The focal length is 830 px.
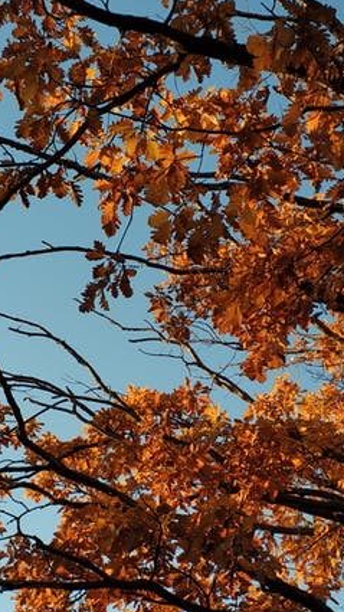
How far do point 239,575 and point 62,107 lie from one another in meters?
2.74

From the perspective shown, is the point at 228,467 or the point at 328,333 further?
the point at 328,333

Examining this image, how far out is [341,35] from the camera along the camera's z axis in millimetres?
3469

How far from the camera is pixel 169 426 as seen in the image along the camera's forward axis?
6.26 meters

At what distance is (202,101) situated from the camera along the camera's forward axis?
4.78m

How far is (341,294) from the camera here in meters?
6.29

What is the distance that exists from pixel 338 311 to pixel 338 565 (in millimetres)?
2951

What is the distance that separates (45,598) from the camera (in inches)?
241

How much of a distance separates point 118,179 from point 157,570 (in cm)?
210

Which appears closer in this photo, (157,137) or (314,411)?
(157,137)

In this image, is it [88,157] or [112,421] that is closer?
[88,157]

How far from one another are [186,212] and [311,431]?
3.54 metres

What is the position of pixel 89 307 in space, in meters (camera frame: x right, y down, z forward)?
(-0.39, 0.01, 3.91)

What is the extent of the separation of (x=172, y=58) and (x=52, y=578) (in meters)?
3.28

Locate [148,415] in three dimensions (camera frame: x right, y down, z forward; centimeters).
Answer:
(-18, 85, 632)

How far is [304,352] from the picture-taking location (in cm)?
806

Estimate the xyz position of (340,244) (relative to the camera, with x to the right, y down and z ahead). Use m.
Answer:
(0.81, -0.29, 4.07)

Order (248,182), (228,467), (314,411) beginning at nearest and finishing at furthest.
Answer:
(248,182) → (228,467) → (314,411)

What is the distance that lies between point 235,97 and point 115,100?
1.47m

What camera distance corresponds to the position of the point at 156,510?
4761 millimetres

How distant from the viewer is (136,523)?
4312mm

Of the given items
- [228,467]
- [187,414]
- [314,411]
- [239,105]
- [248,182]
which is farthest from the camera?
[314,411]

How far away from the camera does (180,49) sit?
339 centimetres
